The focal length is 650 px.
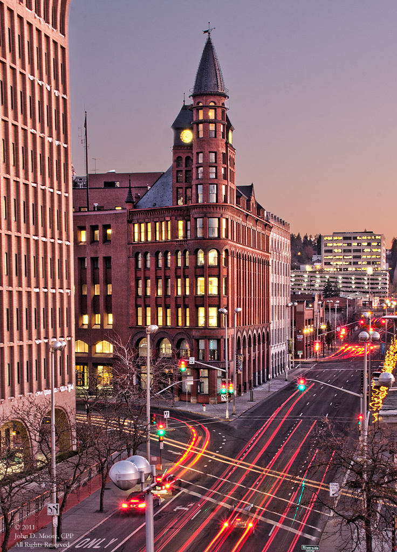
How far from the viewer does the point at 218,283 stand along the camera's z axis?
77.7 metres

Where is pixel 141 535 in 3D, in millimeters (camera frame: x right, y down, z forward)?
(-2930, 13374, 33281)

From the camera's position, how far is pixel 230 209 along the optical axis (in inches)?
3127

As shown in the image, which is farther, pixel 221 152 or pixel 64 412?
pixel 221 152

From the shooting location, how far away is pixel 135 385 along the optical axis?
205ft

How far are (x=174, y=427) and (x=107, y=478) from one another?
21.8m

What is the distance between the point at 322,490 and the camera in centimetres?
4116

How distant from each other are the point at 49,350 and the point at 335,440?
94.1ft

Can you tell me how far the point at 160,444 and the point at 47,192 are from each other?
21.9 m

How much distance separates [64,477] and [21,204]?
65.9ft

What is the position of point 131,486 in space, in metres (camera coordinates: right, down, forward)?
(-1.52, 4.76, 14.62)

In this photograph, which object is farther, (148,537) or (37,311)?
(37,311)

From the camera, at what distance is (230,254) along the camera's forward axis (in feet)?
262

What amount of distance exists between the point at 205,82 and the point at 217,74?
1.91 meters

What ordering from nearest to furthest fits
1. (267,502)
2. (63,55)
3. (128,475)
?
(128,475) < (267,502) < (63,55)

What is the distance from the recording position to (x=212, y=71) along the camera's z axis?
255 feet

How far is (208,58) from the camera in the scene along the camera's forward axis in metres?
77.9

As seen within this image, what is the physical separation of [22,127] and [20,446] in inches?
922

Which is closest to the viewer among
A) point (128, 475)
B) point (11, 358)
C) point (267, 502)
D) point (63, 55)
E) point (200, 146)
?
point (128, 475)

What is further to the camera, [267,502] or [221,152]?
[221,152]

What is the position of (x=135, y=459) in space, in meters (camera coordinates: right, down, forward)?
(-1.52, 4.42, 15.60)

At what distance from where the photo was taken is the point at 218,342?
76812 millimetres

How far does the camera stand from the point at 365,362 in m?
36.8
